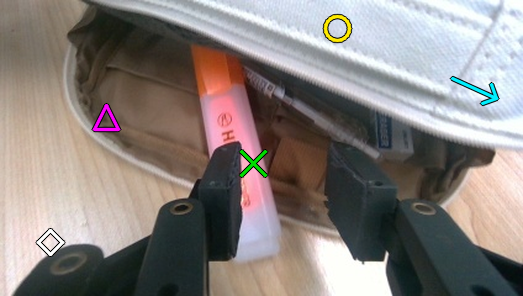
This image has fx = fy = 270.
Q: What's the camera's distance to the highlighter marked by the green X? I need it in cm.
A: 10.1 centimetres
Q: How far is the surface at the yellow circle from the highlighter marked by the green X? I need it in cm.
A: 5.3 centimetres
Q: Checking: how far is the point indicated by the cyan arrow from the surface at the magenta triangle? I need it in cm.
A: 16.1 centimetres
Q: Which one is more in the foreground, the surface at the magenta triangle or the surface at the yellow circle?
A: The surface at the yellow circle
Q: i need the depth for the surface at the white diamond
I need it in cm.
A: 13.2 centimetres
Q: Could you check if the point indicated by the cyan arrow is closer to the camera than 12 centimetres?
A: Yes
